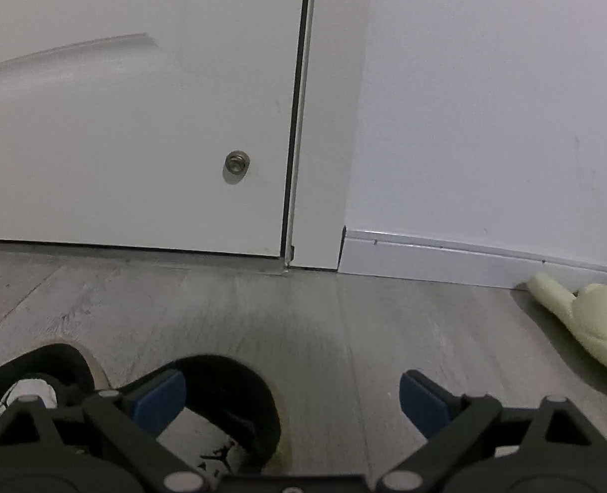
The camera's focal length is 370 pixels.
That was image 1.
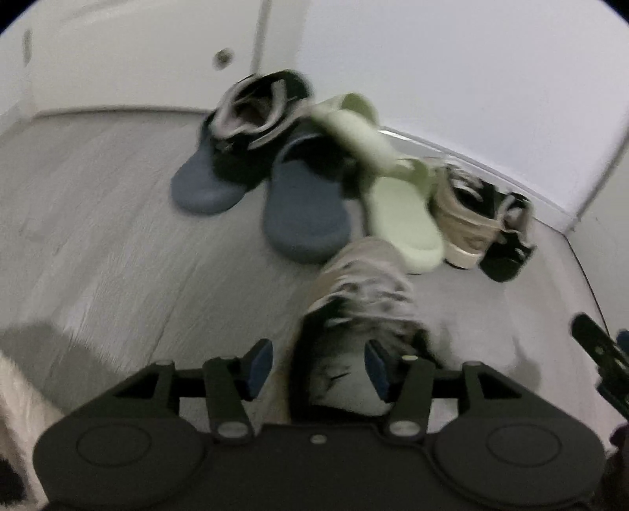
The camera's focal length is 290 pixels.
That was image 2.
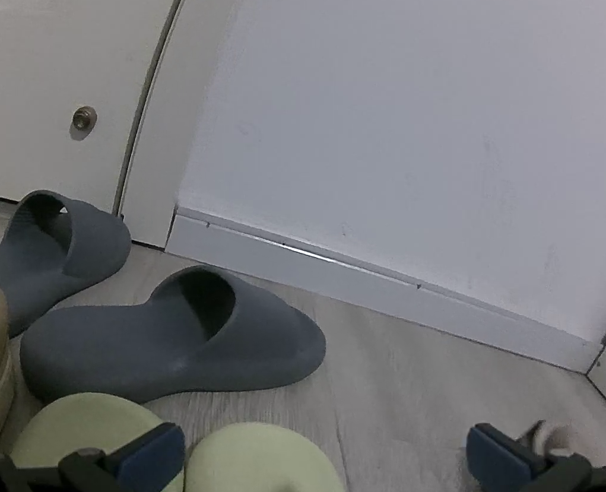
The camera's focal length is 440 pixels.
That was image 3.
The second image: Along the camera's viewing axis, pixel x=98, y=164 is 36.5 centimetres out.
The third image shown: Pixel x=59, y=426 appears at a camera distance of 19.3 centimetres.
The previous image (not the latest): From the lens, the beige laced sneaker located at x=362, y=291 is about 20.2 centimetres away.
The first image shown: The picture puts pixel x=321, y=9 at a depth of 39.3 centimetres.
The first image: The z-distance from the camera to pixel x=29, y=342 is 31.6 centimetres.
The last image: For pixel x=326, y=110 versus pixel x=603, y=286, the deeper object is pixel x=603, y=286.
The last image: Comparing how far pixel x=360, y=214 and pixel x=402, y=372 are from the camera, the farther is pixel x=360, y=214.
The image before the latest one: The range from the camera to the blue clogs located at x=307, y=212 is 32.8 centimetres.
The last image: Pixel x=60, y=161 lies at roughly 47.4 centimetres from the camera.
